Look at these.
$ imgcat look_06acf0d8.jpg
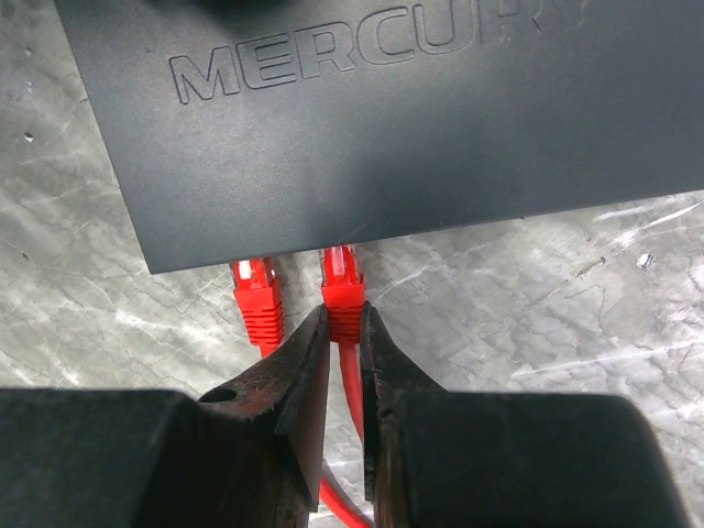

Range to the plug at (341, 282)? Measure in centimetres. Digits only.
13.5

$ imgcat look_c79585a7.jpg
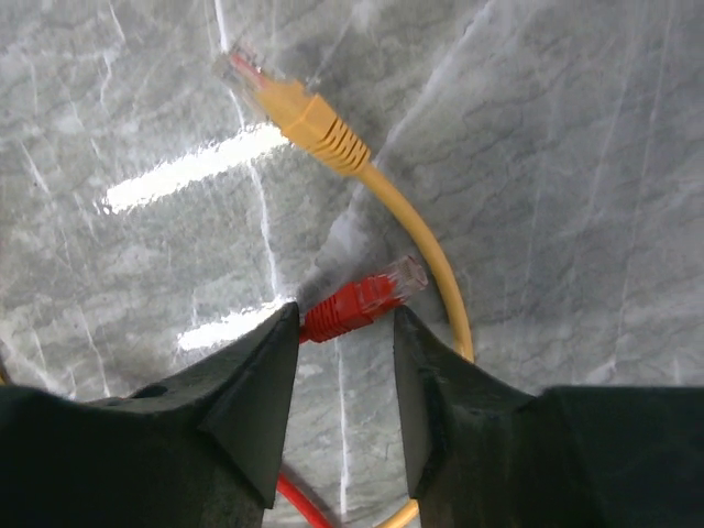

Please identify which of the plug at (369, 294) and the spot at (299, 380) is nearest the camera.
plug at (369, 294)

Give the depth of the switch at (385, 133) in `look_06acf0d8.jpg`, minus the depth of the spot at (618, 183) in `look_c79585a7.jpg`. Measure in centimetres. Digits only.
-2.1

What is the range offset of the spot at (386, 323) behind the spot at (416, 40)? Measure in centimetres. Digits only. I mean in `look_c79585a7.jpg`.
3.3

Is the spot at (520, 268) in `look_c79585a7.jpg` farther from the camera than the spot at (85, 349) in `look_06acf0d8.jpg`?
no

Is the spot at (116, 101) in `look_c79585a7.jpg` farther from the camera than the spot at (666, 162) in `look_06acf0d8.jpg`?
yes

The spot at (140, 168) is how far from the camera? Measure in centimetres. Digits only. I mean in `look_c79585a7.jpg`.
14.2

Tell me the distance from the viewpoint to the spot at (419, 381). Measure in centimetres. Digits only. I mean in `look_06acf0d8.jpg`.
8.4

